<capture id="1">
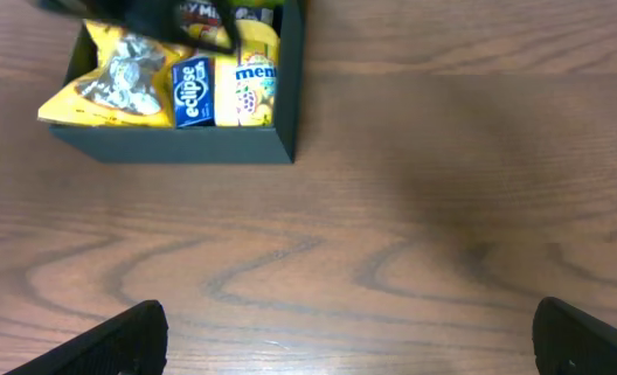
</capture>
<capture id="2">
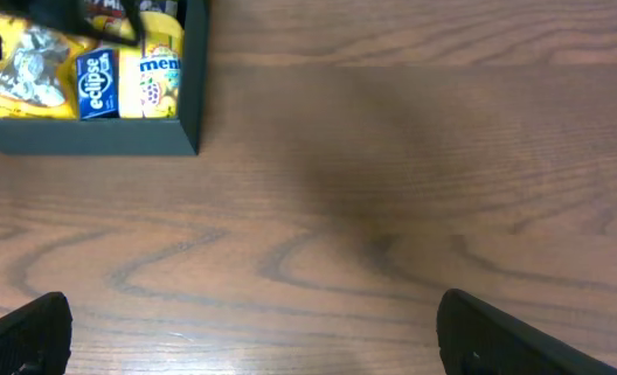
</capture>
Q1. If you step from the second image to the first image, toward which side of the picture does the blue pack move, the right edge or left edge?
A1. right edge

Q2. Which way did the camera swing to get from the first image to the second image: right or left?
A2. right

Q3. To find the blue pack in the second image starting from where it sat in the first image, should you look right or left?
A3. left

